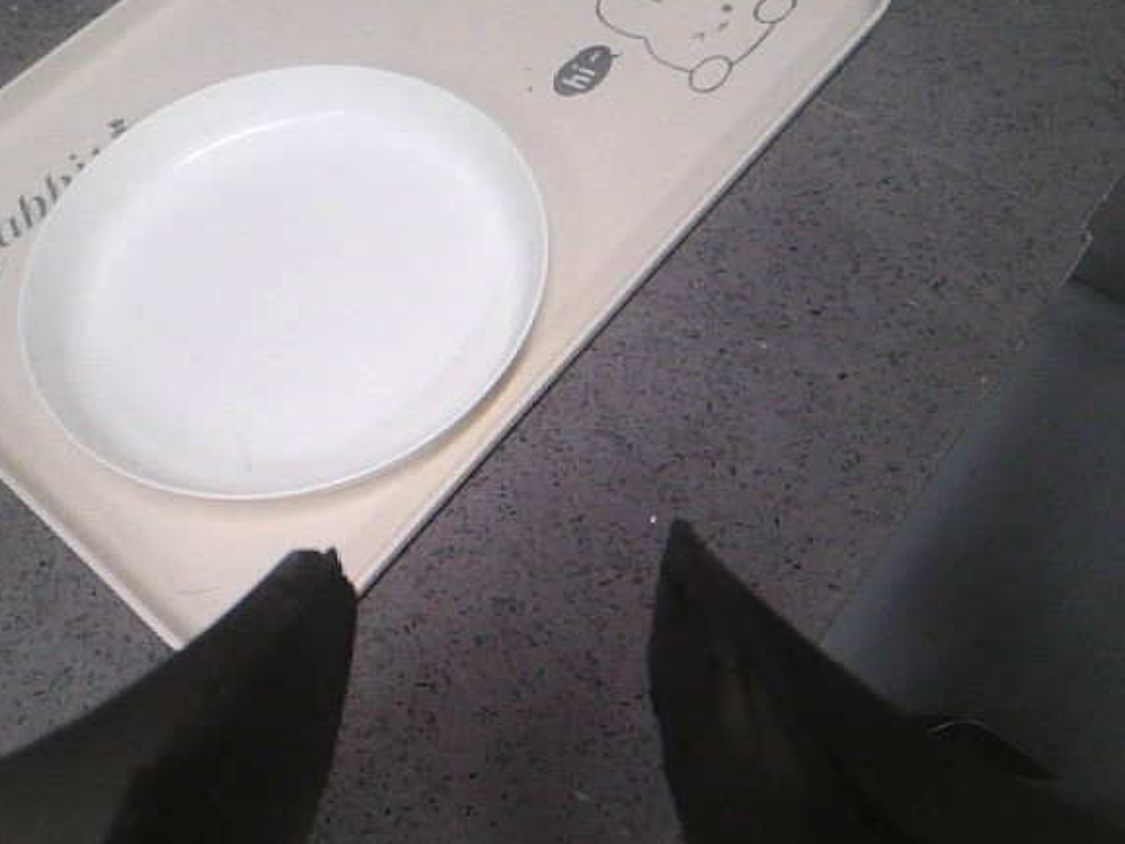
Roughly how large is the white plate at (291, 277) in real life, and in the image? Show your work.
True size ~ 18.3 cm
Edge pixels: (26, 356), (543, 208)
Apparent size = sqrt((543 - 26)**2 + (356 - 208)**2) = 538 px
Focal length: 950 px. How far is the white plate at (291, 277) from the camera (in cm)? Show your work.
Depth = focal length * true size / apparent size = 950 * 18.3 / 538 = 32.3 cm
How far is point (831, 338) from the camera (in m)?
0.323
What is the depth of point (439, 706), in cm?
27.5
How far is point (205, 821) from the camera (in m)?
0.077
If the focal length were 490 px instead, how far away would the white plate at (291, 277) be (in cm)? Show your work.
Depth = focal length * true size / apparent size = 490 * 18.3 / 538 = 16.7 cm
